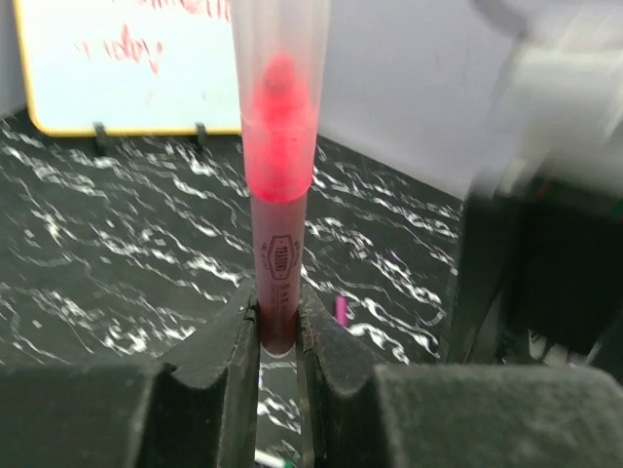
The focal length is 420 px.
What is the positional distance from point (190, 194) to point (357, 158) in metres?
0.336

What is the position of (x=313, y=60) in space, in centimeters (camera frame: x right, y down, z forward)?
(0.0, -3.3, 8.2)

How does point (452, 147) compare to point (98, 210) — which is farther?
point (452, 147)

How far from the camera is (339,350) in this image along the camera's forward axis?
0.280 ft

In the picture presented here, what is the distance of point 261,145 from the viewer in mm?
92

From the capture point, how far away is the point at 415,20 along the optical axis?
26.66 inches

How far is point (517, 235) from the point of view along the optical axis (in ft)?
0.588

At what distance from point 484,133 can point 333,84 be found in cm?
28.0

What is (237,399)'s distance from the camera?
0.231ft

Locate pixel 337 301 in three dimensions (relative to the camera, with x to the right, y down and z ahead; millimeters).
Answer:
(32, 87, 544)

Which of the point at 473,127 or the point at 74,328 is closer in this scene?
the point at 74,328

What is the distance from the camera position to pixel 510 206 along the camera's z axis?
6.80 inches

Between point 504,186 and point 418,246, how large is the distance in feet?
1.634

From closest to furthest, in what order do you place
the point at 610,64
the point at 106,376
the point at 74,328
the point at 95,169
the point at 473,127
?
the point at 106,376, the point at 610,64, the point at 74,328, the point at 95,169, the point at 473,127

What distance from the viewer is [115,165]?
592 millimetres

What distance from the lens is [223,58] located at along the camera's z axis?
0.665m

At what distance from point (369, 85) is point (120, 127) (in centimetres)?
43.0

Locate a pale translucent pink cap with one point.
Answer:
(279,88)

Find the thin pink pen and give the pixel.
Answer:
(279, 264)
